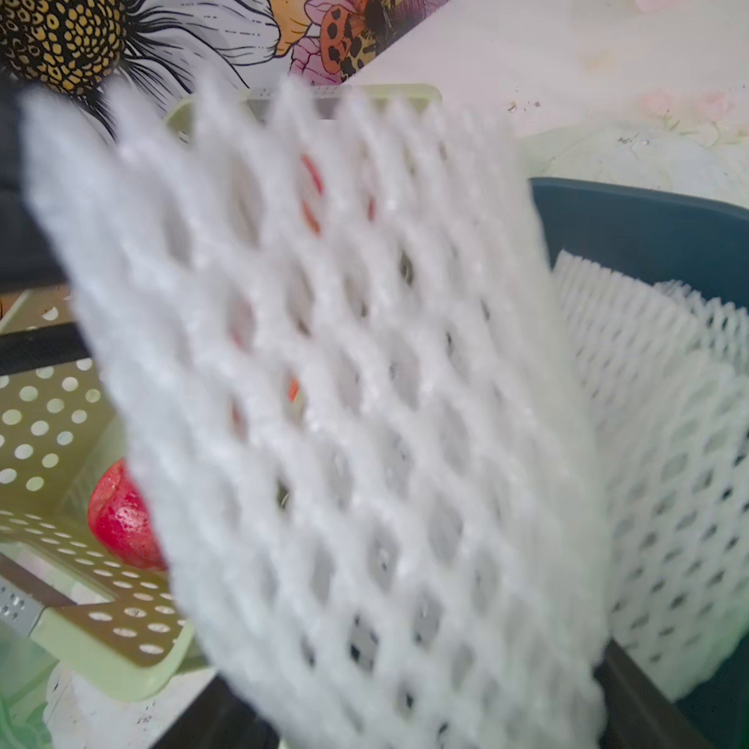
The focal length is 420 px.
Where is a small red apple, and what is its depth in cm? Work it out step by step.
Position in the image: (121, 523)
Edges: (99, 479), (143, 568)
Size in pixels = √((143 - 99)² + (568 - 479)²) = 99 px
Physical size ≈ 4.8 cm
Distance = focal length × physical size / size in pixels = 420 × 4.8 / 99 = 20.4 cm
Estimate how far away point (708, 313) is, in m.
0.161
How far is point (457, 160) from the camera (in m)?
0.066
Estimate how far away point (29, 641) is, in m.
0.248
